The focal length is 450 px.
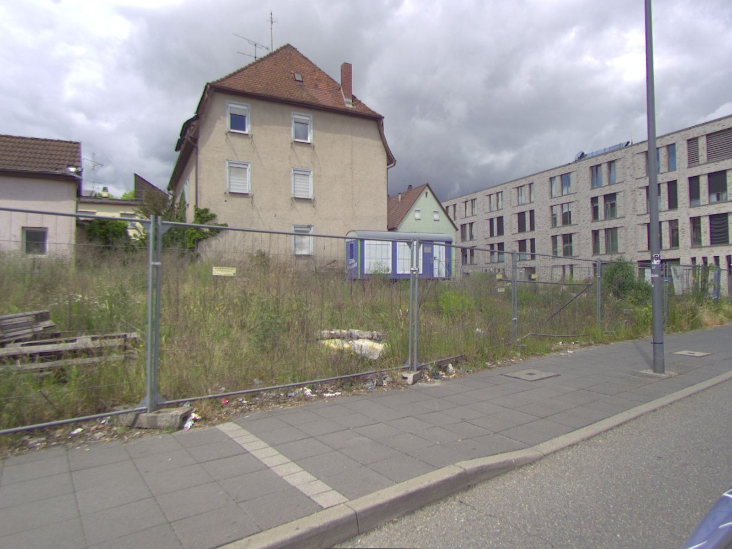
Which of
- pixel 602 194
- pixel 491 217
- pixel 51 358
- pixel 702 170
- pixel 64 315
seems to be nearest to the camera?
pixel 51 358

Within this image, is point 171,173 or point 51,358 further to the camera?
point 171,173

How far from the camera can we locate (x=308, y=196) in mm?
24662

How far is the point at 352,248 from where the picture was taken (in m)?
23.9

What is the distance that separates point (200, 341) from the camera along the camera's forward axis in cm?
608

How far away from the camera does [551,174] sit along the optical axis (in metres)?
52.4

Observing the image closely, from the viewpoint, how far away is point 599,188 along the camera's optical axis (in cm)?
4678

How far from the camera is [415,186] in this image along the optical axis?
50.6 m

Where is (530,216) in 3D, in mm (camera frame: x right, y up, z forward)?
(20220, 6845, 55414)

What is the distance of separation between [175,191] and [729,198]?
43006 millimetres

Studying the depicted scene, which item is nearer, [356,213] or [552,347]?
[552,347]

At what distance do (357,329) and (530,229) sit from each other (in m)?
52.2

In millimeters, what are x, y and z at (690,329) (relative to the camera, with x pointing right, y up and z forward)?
(9527, -1543, 13187)

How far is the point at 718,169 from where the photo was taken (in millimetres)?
36891

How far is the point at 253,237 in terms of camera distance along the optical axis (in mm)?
23169

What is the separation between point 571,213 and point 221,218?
1619 inches

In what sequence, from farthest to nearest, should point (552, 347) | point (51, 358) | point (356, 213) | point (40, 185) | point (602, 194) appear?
point (602, 194), point (356, 213), point (40, 185), point (552, 347), point (51, 358)

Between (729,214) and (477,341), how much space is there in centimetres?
3987

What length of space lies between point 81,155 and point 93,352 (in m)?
15.4

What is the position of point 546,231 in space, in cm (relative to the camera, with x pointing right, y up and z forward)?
(2122, 492, 5315)

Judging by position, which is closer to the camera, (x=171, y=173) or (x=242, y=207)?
(x=242, y=207)

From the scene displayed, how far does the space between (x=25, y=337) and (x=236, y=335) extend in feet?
8.29

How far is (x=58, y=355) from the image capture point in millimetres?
4745
